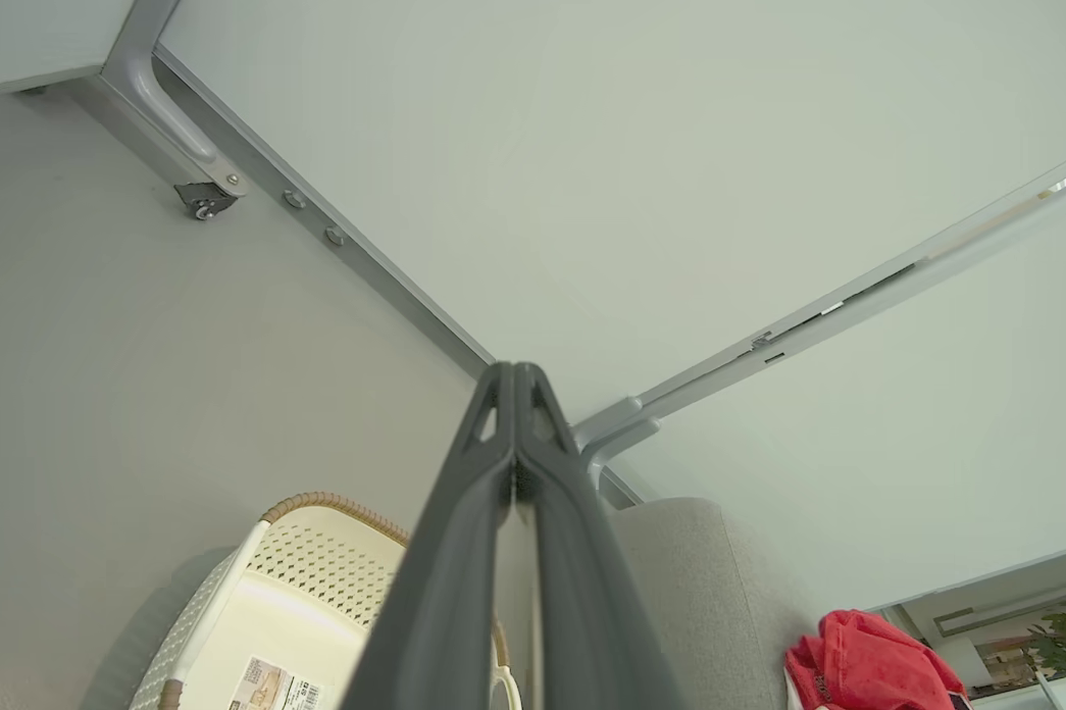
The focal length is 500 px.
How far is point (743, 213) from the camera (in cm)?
73.1
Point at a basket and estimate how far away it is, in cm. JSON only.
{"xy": [295, 571], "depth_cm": 49.8}
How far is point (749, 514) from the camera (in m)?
1.111
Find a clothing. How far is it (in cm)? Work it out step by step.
Pixel: (865, 663)
Edges: (784, 672), (953, 672)
Span in the image = 953 - 784 = 169 px
Actual span ≈ 17.4 cm
Distance = focal length × actual span / span in the image = 500 × 17.4 / 169 = 51.5 cm
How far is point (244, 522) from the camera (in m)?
0.523
